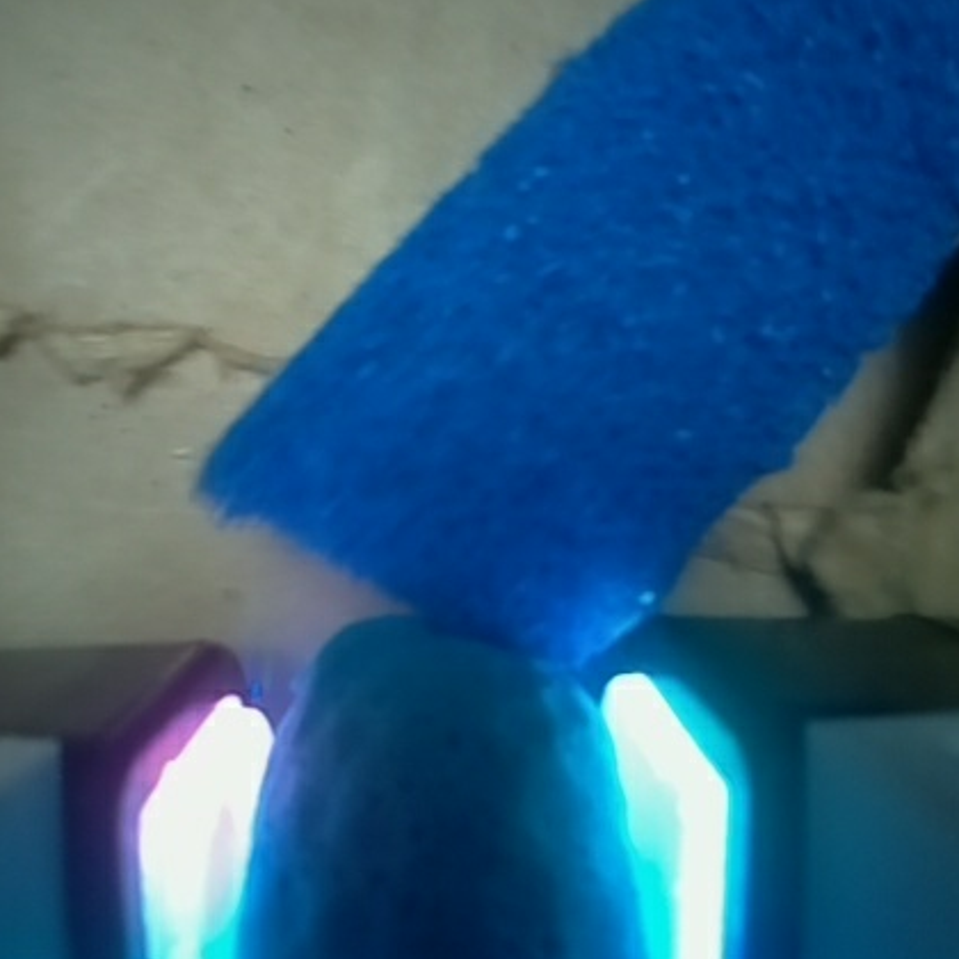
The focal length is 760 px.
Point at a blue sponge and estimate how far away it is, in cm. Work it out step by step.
Position in the image: (608, 334)
Edges: (531, 110), (835, 393)
Apparent size = √((835 − 531)² + (393 − 110)²) = 415 px
Actual size ≈ 2.7 cm
Distance from the camera = focal length × actual size / apparent size = 760 × 2.7 / 415 = 4.9 cm
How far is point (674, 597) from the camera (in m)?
0.064
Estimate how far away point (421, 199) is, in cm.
6.6
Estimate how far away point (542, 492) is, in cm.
4.8
